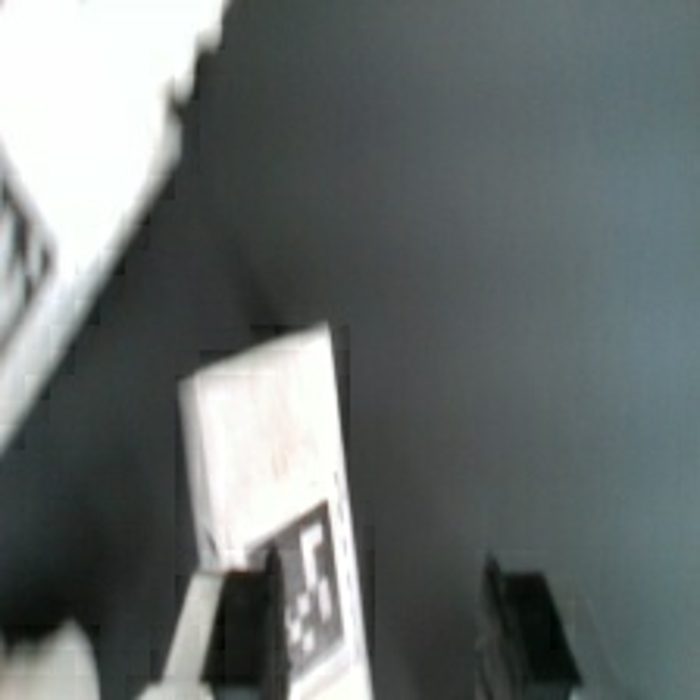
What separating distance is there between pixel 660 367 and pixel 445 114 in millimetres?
85

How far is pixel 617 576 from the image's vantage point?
16.9 cm

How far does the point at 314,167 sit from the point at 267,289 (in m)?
0.024

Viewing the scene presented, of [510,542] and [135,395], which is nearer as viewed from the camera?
[135,395]

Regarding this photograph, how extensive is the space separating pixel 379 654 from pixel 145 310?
0.095 m

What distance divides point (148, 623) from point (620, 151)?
16.3cm

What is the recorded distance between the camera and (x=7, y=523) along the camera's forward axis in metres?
0.143

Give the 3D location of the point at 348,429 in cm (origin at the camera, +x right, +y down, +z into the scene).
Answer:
(-0.2, 1.5, 15.0)

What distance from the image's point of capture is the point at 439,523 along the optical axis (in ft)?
0.520

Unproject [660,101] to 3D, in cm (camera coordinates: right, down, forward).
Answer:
(8.9, -4.0, 14.5)

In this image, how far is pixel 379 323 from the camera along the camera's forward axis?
0.478 ft

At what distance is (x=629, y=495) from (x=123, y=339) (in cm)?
16.1

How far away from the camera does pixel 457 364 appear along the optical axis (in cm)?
15.0

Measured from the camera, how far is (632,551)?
0.552ft

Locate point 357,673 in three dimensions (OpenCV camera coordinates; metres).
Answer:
(0.001, 0.060, 0.162)

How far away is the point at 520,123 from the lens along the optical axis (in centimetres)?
14.1

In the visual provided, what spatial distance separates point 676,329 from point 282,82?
0.423 feet

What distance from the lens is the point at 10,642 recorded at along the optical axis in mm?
150

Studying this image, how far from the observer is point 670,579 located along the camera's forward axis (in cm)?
17.2

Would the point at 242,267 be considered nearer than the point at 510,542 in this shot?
Yes
